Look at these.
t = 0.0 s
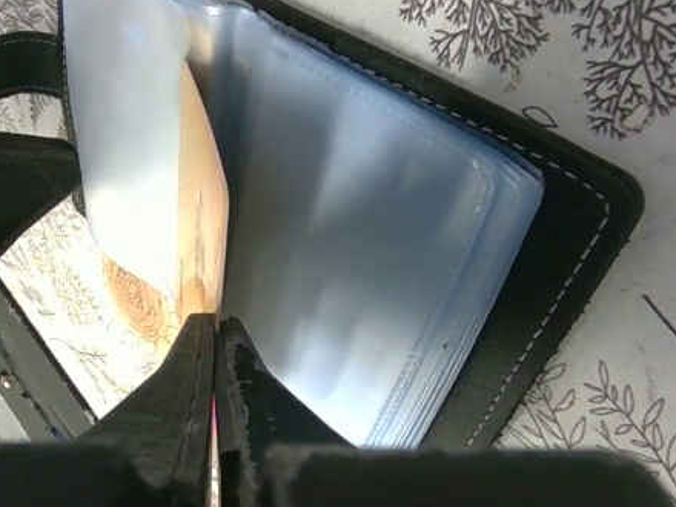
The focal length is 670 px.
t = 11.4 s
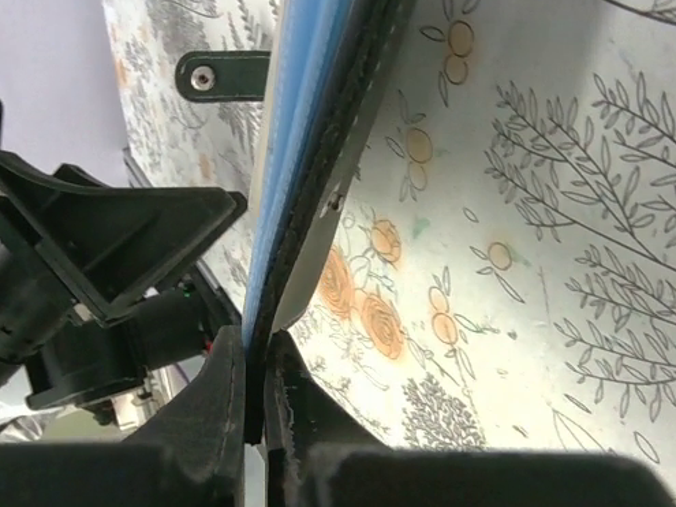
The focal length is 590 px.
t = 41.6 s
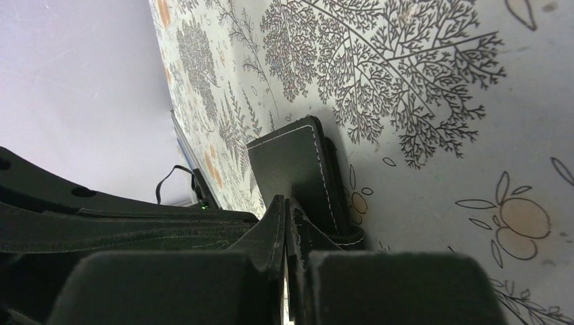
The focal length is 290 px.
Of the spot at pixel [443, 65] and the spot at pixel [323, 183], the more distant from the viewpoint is the spot at pixel [323, 183].
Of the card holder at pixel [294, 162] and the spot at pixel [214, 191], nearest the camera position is the card holder at pixel [294, 162].
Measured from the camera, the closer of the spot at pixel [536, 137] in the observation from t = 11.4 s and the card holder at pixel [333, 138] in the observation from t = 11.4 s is the card holder at pixel [333, 138] in the observation from t = 11.4 s.
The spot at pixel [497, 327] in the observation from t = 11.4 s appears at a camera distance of 179 millimeters.
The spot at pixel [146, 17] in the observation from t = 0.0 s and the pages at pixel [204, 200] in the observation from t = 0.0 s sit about 45 millimeters from each other.
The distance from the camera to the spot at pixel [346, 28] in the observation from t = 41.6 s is 99 millimeters.
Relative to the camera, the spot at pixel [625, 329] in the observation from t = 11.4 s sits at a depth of 140 millimeters.
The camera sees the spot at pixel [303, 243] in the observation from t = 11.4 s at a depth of 111 millimeters.
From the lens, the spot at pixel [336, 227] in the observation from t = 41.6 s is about 126 millimeters away.
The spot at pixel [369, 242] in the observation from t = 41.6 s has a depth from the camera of 124 millimeters.
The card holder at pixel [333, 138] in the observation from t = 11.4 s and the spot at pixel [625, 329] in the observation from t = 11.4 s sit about 82 millimeters from each other.
